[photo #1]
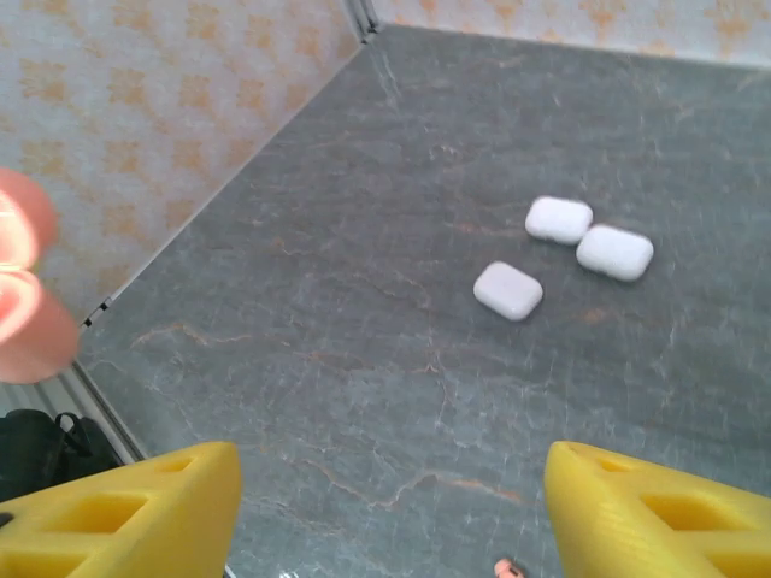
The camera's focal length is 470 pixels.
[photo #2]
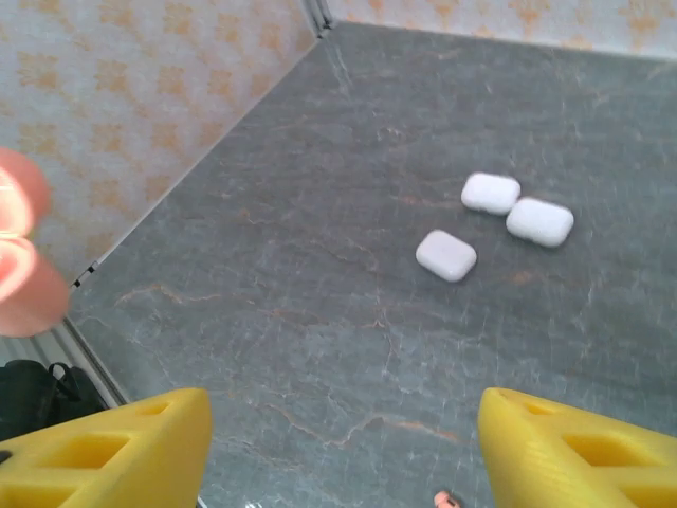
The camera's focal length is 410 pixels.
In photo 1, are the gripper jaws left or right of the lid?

right

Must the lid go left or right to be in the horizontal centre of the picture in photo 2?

right

